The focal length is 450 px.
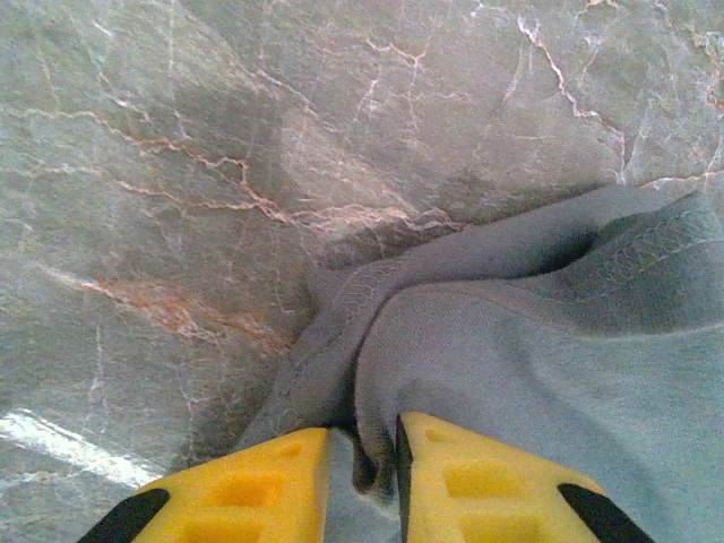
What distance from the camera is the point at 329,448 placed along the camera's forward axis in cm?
9.2

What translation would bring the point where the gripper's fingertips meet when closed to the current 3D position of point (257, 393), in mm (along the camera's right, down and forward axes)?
(-26, -4, 19)

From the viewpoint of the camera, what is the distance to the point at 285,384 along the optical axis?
0.322ft

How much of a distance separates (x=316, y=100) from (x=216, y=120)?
2.2 centimetres

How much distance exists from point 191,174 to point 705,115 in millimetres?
145

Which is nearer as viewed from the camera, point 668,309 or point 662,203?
point 668,309

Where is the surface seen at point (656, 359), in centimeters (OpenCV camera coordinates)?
(7.6, 2.2, 11.1)

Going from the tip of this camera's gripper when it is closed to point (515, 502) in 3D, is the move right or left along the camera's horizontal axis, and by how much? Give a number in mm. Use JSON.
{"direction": "right", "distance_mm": 20}

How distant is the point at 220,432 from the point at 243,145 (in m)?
0.071

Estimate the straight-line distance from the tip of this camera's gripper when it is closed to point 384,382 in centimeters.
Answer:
1.2

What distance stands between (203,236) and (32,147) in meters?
0.035

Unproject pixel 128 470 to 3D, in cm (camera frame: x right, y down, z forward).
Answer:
(-5.6, 4.8, 10.8)

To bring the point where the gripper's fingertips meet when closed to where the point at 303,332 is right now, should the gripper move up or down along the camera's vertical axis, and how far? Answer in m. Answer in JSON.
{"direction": "up", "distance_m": 0.021}

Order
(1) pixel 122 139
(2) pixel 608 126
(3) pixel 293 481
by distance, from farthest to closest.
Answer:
(2) pixel 608 126
(1) pixel 122 139
(3) pixel 293 481

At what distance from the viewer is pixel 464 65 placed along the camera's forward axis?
4.15 inches

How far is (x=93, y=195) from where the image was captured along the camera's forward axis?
0.090 m

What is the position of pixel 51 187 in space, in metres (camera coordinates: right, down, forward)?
(-0.061, -0.017, 0.088)

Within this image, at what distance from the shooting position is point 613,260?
0.098m

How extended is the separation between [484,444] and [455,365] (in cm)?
3.0

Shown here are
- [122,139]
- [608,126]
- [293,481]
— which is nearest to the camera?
[293,481]

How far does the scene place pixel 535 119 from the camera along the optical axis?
4.52 inches

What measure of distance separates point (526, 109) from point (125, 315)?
109mm

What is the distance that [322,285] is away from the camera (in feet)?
0.346

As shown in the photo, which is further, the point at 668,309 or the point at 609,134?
the point at 609,134

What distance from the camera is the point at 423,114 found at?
10.6 cm

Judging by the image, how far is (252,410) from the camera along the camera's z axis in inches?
4.46

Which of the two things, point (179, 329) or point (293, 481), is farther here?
point (179, 329)
